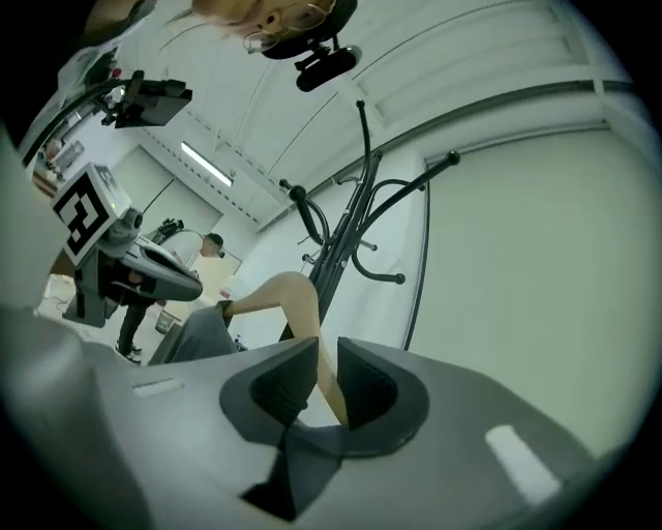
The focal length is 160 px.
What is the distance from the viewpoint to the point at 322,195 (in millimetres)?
1875

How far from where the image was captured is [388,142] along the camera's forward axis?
48.30 inches

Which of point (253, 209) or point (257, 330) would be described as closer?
point (257, 330)

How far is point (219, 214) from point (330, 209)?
3653mm

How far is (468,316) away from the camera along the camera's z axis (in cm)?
41.9

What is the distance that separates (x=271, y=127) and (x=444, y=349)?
2.521 m

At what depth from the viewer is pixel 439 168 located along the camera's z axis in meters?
0.190

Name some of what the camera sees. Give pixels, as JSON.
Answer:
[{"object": "tan hanger", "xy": [294, 304]}]

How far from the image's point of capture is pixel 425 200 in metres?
0.813

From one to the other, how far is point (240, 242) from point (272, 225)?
115.6 cm

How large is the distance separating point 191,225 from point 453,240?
4645 mm

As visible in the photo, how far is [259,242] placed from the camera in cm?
326.8

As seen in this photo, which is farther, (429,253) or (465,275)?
(429,253)

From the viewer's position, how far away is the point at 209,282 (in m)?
2.772

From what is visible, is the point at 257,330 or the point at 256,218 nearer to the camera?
the point at 257,330

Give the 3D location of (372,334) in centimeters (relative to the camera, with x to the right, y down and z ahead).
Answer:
(12.7, 22.2, 43.4)

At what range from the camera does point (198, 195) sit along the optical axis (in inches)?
122.26

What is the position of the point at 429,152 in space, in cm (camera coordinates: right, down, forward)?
(78.8, -86.0, 96.5)
